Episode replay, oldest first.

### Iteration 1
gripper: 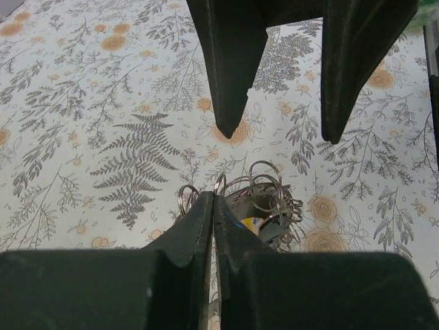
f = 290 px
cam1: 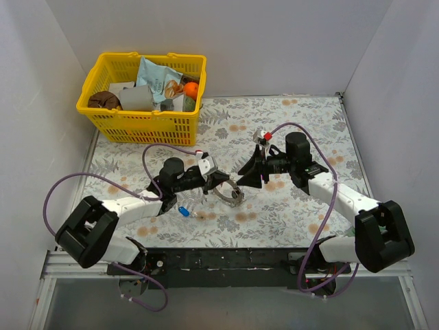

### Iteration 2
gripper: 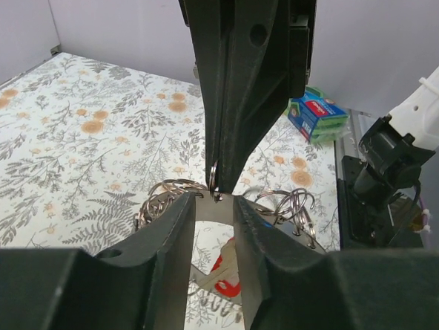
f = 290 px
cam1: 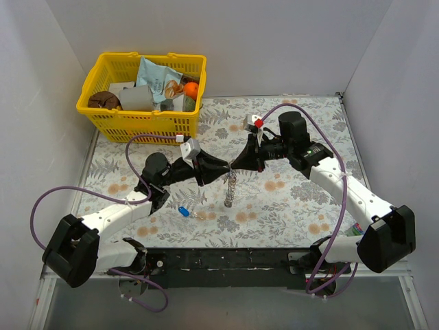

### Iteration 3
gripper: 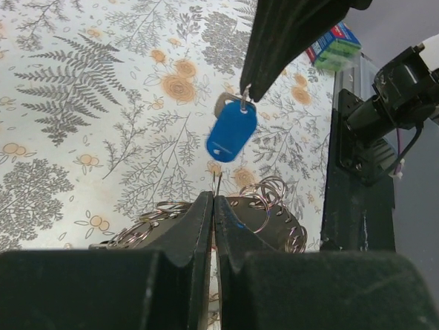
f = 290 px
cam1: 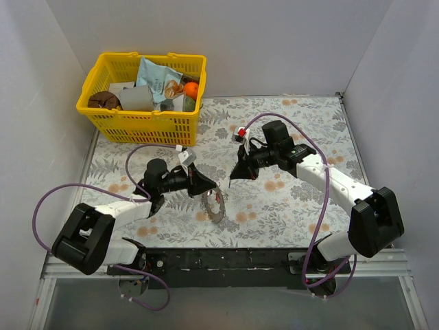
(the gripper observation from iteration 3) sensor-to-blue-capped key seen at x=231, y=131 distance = 164 mm
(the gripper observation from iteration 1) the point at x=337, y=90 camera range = 108 mm
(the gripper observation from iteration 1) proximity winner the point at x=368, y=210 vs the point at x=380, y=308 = the point at x=380, y=308
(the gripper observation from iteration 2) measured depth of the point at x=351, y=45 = 625 mm
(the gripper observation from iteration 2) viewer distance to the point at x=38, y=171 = 457 mm
